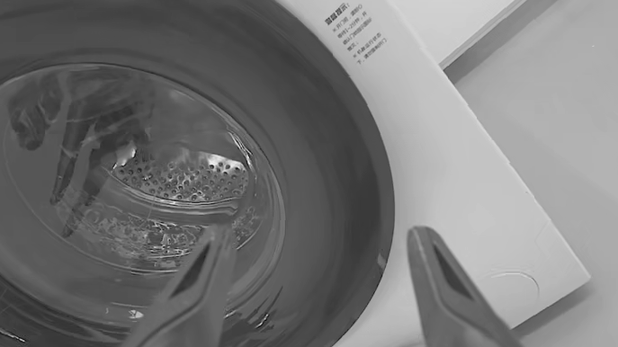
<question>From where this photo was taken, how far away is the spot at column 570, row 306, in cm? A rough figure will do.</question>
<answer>Roughly 52 cm</answer>
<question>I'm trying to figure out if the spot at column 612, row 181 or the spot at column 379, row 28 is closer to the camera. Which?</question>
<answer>The spot at column 379, row 28</answer>
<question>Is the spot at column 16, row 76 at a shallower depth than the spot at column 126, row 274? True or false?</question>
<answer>True</answer>
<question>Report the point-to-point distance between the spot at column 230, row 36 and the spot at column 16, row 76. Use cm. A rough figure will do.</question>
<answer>Roughly 16 cm</answer>
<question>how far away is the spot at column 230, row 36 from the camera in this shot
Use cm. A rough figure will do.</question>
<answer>Roughly 30 cm</answer>
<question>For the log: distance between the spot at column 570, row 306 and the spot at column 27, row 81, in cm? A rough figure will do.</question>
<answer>Roughly 60 cm</answer>
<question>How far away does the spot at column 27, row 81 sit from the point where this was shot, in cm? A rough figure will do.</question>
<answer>Roughly 34 cm</answer>
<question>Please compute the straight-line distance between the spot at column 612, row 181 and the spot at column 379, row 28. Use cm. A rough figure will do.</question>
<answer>Roughly 46 cm</answer>
